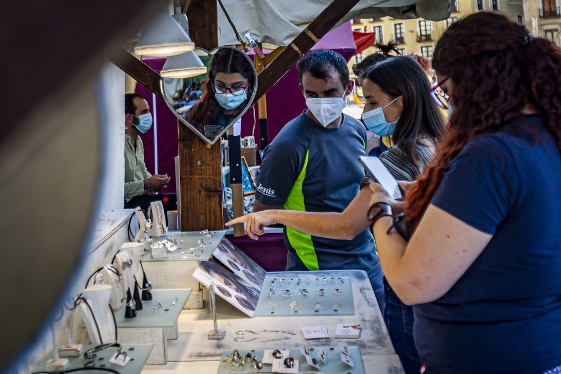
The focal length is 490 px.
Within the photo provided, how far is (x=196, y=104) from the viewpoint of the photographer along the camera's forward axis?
7.23 ft

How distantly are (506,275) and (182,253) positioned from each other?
1331 millimetres

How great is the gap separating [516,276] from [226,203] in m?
2.33

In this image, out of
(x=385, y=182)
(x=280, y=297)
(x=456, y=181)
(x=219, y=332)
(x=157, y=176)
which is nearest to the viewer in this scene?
(x=456, y=181)

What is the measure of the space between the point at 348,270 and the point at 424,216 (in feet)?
4.24

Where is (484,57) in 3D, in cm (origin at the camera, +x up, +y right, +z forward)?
(28, 44, 105)

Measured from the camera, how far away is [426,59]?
357 cm

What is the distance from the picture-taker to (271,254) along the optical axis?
2.96m

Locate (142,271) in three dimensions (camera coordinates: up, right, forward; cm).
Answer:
(-31, -50, 177)

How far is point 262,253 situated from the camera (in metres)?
2.94

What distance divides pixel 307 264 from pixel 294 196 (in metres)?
0.34

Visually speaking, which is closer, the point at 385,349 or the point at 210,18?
the point at 385,349

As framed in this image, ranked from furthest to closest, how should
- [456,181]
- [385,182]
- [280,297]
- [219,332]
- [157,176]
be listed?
[157,176] > [280,297] > [219,332] > [385,182] > [456,181]

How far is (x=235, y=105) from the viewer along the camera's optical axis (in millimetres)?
2264

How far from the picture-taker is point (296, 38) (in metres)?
2.31

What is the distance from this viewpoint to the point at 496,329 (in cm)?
103

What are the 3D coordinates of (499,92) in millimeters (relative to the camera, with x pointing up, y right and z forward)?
(201, 463, 1035)

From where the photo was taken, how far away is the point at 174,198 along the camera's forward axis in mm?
3260

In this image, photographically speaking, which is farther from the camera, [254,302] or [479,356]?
[254,302]

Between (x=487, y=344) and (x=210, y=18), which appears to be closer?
(x=487, y=344)

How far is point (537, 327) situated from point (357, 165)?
135 centimetres

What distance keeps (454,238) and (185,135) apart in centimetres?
161

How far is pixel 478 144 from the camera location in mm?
979
